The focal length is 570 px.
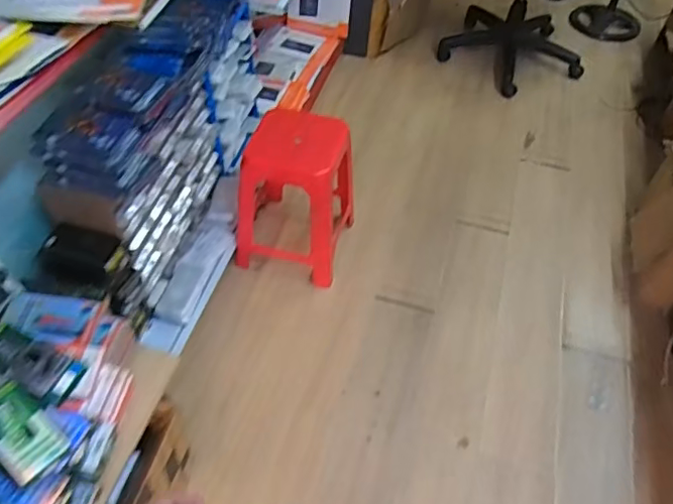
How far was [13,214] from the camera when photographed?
1.281 m

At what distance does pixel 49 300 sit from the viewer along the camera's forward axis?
113.4cm

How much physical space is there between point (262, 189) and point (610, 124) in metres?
1.480

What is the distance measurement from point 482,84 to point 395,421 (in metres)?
1.631

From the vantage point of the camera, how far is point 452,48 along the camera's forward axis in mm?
2659

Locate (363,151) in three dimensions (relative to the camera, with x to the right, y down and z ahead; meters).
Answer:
(0.102, -0.383, 2.189)

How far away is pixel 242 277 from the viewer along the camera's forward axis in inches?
69.97

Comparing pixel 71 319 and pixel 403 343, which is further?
pixel 403 343

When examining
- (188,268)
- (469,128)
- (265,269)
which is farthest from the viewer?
(469,128)

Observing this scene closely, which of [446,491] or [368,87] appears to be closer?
[446,491]

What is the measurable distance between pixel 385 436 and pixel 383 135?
121.3cm

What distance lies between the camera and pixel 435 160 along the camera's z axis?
2.145m

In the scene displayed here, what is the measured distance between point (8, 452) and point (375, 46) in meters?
2.168

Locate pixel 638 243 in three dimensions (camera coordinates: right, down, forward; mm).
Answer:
(923, -26, 1820)

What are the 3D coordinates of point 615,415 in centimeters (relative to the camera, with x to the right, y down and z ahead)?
(73.5, 43.3, 156.0)

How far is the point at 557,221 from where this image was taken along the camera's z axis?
2019mm

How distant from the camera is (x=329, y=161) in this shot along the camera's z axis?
5.162 feet

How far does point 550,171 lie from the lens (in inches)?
85.69

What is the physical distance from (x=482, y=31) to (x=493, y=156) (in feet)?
2.768

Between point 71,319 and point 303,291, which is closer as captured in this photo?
point 71,319

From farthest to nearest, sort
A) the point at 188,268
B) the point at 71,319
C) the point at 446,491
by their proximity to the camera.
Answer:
the point at 188,268 > the point at 446,491 > the point at 71,319

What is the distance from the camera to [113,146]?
1.177 metres

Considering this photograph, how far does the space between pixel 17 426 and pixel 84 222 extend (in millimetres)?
574
